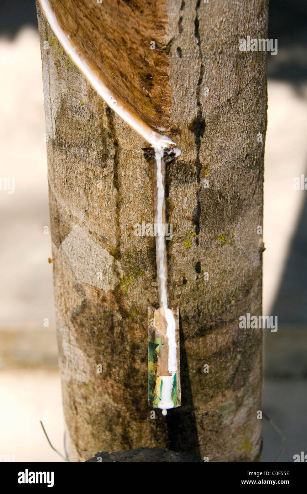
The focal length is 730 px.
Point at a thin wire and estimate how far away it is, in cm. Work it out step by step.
Location: (280, 434)
Edge pixels: (264, 413), (283, 453)
Size in pixels = sqrt((283 - 264)^2 + (453 - 413)^2) = 44 px
Physical size ≈ 4.5 cm
Depth = focal length * physical size / size in pixels = 730 * 4.5 / 44 = 74.7 cm
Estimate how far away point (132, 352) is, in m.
0.524
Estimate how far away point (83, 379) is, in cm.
56.0
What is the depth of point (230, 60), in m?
0.464
